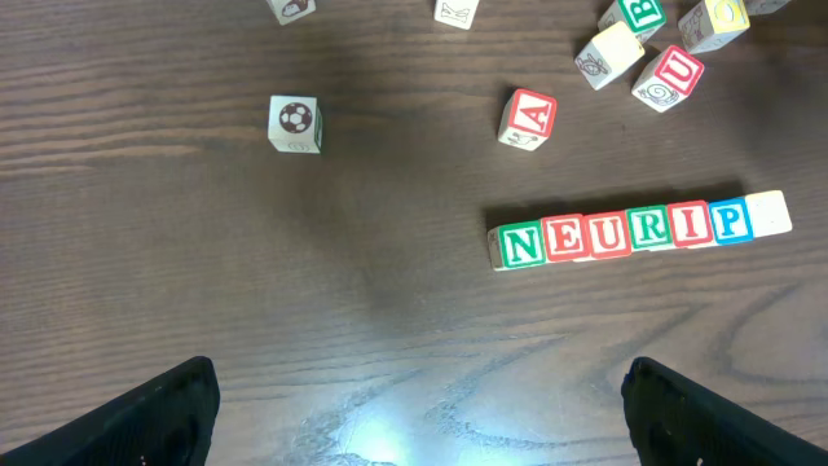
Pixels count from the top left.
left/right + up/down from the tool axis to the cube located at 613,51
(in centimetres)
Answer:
right by 13.8 cm / up by 5.8 cm
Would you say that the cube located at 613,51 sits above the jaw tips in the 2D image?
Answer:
yep
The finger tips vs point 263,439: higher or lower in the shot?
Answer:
higher
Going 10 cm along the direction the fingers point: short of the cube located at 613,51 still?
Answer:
yep
